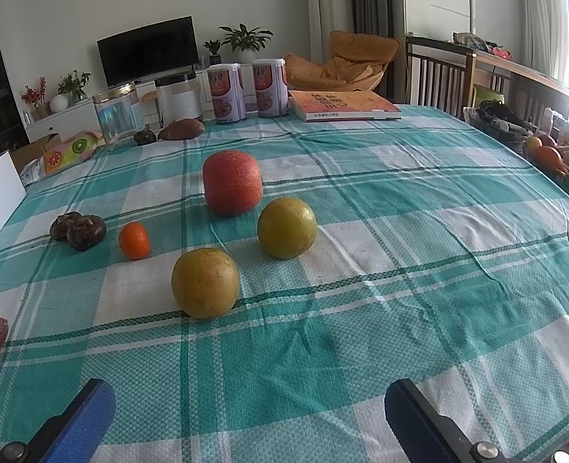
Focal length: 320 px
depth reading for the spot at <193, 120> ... 530 mm
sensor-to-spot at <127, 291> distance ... 242 mm
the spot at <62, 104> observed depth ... 2313 mm
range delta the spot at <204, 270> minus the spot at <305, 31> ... -2424 mm
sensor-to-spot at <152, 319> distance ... 218 mm
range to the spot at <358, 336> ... 201 mm
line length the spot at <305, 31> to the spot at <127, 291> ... 3116 mm
